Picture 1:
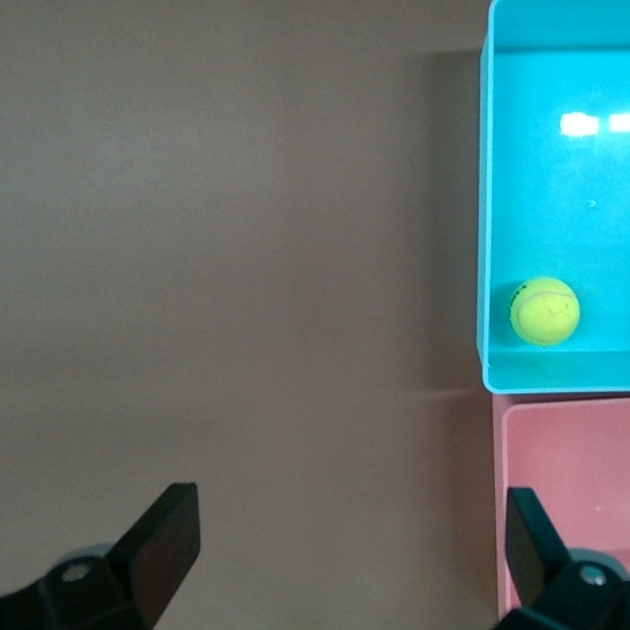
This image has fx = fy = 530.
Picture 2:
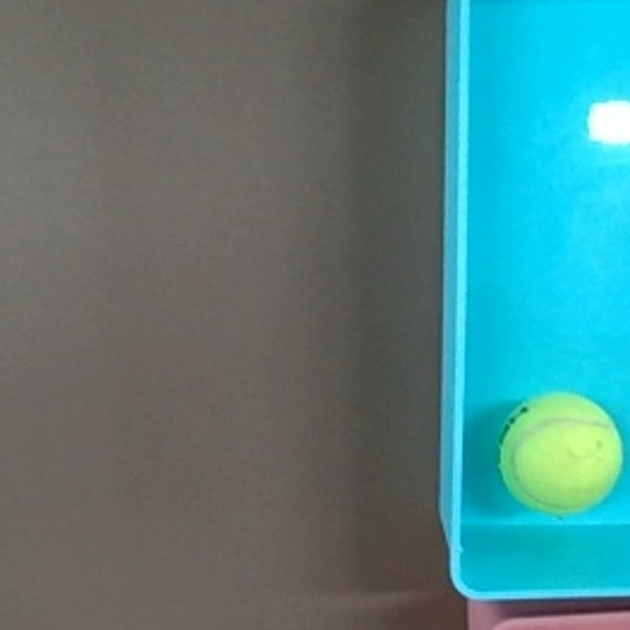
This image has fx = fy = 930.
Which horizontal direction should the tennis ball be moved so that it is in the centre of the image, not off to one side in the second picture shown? left
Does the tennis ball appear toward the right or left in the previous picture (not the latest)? right
